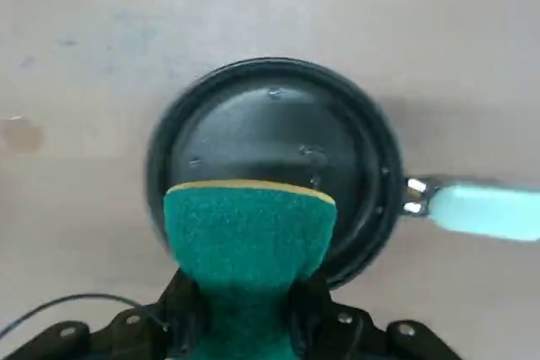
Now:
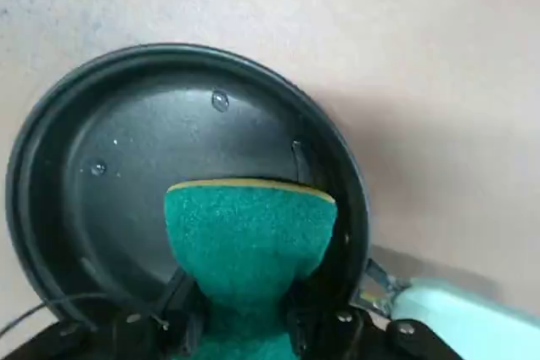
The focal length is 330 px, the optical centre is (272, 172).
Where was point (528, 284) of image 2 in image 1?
[526, 174]
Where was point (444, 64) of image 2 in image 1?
[426, 31]
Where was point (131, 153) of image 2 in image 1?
[218, 146]
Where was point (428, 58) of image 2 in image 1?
[414, 29]
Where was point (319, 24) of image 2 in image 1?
[333, 24]
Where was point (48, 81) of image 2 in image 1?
[150, 109]
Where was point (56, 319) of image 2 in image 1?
hidden
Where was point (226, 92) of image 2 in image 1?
[278, 86]
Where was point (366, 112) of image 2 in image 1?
[379, 77]
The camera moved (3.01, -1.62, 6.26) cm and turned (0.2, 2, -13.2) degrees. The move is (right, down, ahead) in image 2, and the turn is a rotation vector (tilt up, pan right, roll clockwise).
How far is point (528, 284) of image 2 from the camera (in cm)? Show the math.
In image 1: (526, 174)
Lens distortion: small
Corrected for the turn = (526, 174) rotated by (-0.2, -2, 13.2) degrees = (501, 230)
Parallax in y = 230 - 284 = -54 px
Pixels from centre = 230 - 172 = 58 px
Depth = (focal length * move down - pixels from centre * move ahead) / parallax = (330 * (-1.62) - 58 * 6.26) / (-54) = (-534.6 - 363.08) / (-54) = -897.68 / (-54) = 16.6 cm
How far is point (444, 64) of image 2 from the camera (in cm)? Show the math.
In image 1: (426, 31)
Lens distortion: small
Corrected for the turn = (426, 31) rotated by (-0.2, -2, 13.2) degrees = (439, 72)
Parallax in y = 72 - 64 = 8 px, too small to triangulate
Depth by eye ~ 14.2 cm
